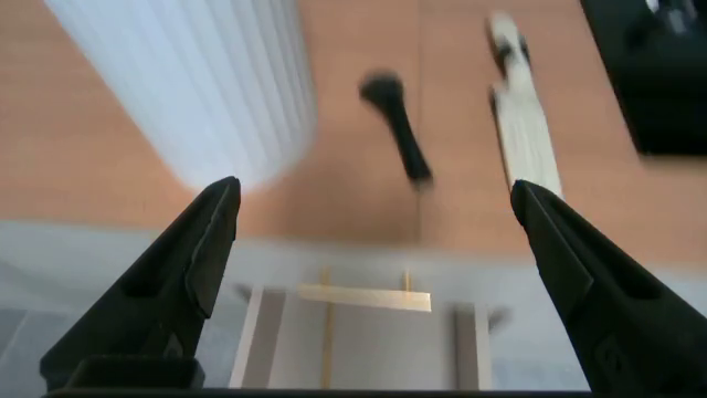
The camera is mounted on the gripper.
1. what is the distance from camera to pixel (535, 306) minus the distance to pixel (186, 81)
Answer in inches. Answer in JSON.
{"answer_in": 5.5}
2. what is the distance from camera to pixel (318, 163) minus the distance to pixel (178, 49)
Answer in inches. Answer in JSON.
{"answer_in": 4.3}
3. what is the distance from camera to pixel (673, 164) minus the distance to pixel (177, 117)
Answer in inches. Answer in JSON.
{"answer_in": 2.4}
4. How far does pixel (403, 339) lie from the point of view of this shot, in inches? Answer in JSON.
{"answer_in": 24.4}
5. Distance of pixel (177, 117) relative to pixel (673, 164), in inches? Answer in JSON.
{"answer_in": 16.4}
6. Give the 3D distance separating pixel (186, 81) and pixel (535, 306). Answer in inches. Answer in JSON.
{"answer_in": 15.2}
